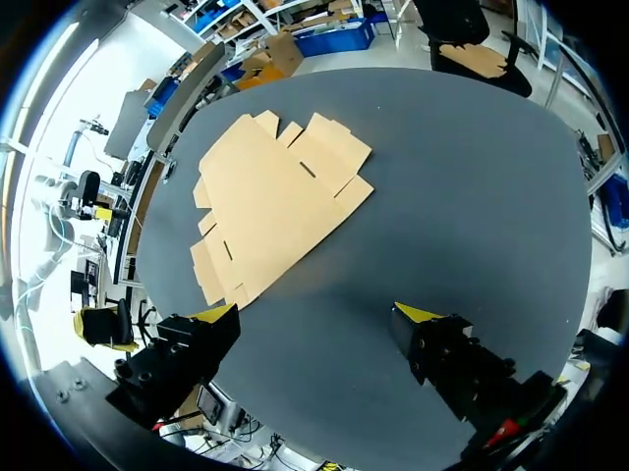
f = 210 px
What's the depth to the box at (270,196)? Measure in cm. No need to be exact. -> About 33 cm
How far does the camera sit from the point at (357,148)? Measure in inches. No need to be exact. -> About 10 in
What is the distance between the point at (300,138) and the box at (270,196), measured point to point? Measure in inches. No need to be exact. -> About 5 in
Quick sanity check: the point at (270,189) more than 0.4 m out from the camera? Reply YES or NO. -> NO
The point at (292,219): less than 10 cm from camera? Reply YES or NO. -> NO
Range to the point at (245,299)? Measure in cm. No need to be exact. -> About 30 cm
